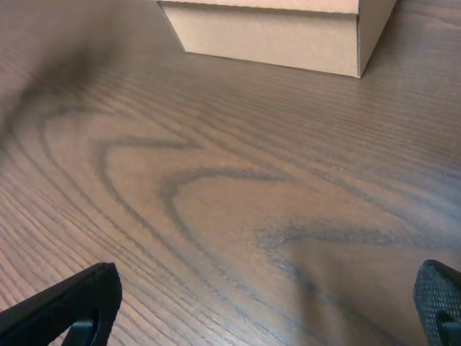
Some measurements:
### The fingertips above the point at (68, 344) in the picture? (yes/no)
yes

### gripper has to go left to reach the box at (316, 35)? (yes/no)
no

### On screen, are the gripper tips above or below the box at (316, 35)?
below

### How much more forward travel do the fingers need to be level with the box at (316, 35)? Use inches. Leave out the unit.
7.1

